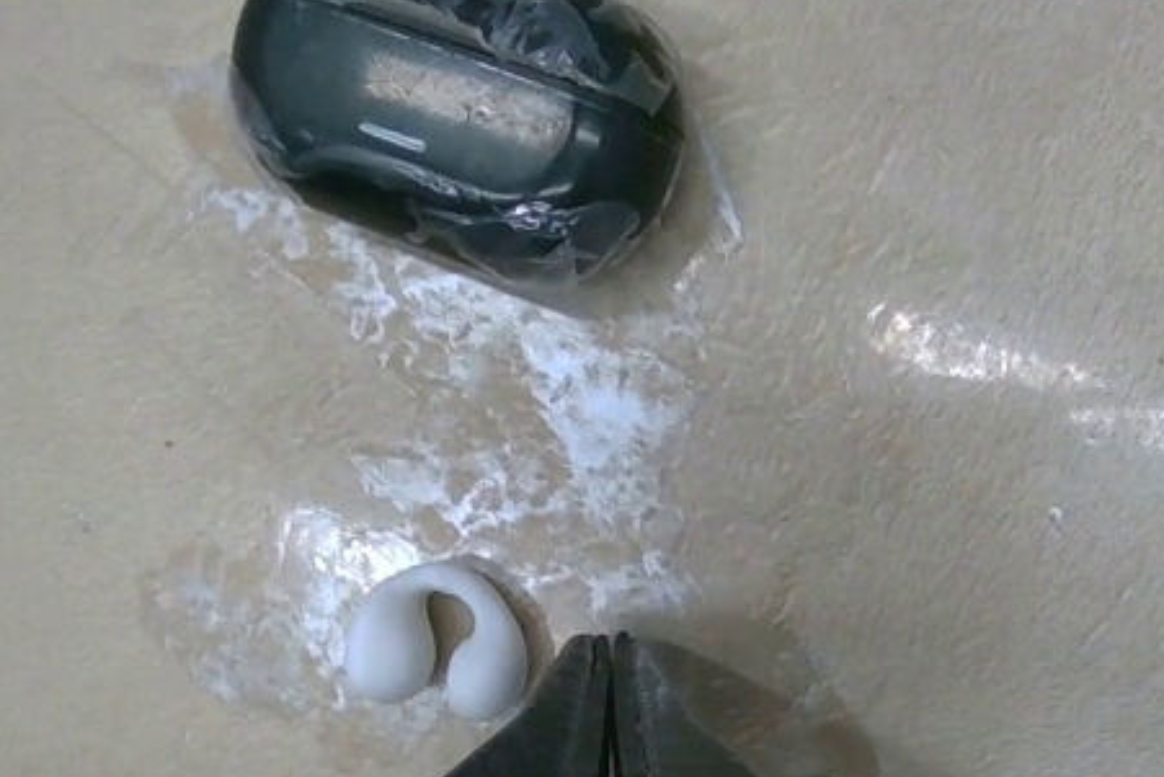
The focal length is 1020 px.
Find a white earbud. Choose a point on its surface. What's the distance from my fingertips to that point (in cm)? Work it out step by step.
Where the fingertips would meet: pixel (609, 659), depth ≈ 14.9 cm
White earbud: pixel (388, 636), depth ≈ 15.9 cm
Forward = object depth - fingertip depth = 15.9 - 14.9 = 1.0 cm
Right of the fingertips ≈ -3.5 cm
Down from the fingertips ≈ -0.2 cm
Total distance = √(forward² + right² + down²) = √(1.0² + (-3.5)² + (-0.2)²) = 3.6 cm
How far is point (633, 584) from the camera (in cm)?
15.2
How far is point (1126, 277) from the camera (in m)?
0.13
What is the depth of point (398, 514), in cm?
16.2
